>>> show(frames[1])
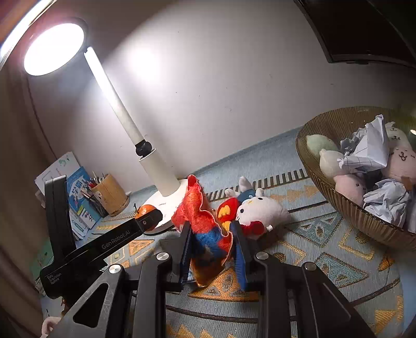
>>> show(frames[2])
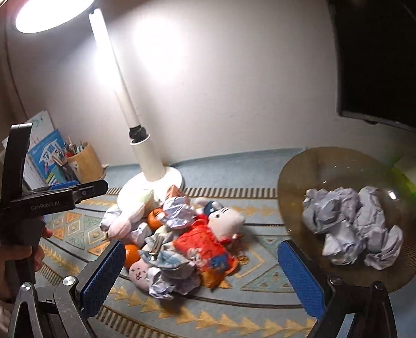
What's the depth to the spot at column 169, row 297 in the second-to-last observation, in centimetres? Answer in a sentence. The camera depth at the spot at column 169, row 297 in the second-to-last observation is 15.6 centimeters.
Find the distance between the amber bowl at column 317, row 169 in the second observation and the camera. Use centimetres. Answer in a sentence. The distance from the camera to the amber bowl at column 317, row 169 in the second observation is 30.0 centimeters.
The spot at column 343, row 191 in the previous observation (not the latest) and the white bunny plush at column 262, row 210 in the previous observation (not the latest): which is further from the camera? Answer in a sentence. Between the spot at column 343, row 191 in the previous observation (not the latest) and the white bunny plush at column 262, row 210 in the previous observation (not the latest), the more distant from the lens is the white bunny plush at column 262, row 210 in the previous observation (not the latest).
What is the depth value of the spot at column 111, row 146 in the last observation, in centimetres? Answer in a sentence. The spot at column 111, row 146 in the last observation lies at roughly 49.5 centimeters from the camera.
